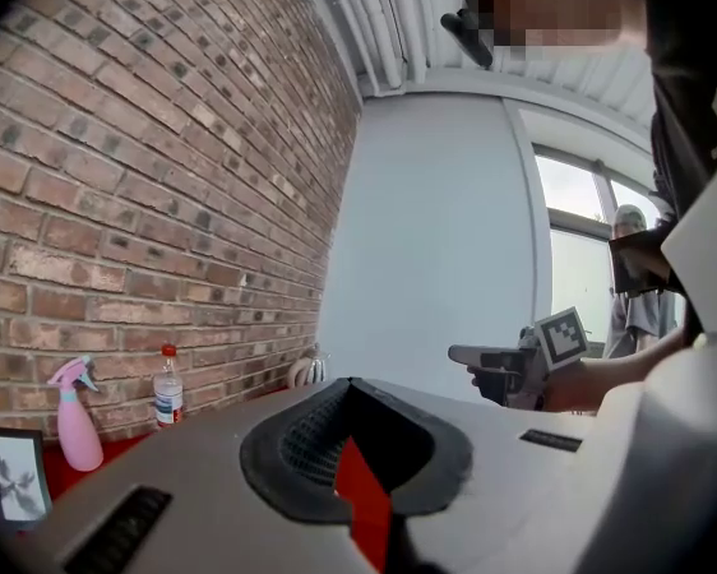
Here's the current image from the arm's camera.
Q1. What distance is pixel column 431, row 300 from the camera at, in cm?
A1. 87.1 cm.

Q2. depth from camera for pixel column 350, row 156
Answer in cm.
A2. 108.3 cm.

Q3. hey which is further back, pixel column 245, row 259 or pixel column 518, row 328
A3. Pixel column 518, row 328.

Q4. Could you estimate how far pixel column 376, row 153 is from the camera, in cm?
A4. 106.5 cm.

